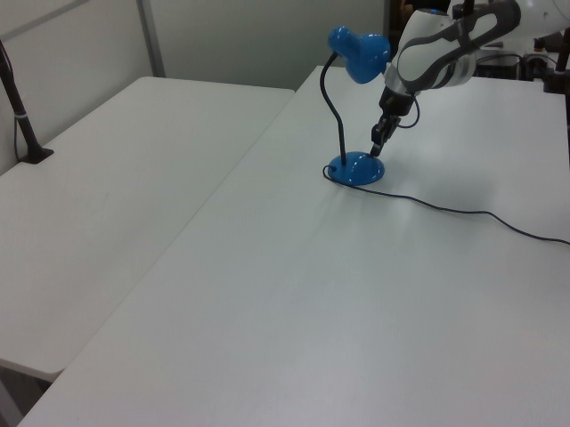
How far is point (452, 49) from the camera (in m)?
1.003
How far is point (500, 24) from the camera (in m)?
0.940
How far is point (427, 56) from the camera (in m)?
1.035
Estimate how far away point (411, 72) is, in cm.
106.1
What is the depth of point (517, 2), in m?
0.928
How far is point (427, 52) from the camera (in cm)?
103.6
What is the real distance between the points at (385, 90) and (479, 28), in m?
0.308
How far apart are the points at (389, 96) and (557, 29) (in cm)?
37.9
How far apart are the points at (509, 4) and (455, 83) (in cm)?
21.6
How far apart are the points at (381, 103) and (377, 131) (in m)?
0.065
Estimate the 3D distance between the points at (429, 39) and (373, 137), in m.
0.304
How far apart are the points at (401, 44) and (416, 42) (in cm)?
12.1
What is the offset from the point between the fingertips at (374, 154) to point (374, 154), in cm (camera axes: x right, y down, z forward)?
-0.1, 0.1, -0.6
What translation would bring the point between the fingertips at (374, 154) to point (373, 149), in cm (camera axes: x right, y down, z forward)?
-0.5, -1.1, -1.9
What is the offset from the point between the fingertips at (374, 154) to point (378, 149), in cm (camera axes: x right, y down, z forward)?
0.5, -1.0, -2.6
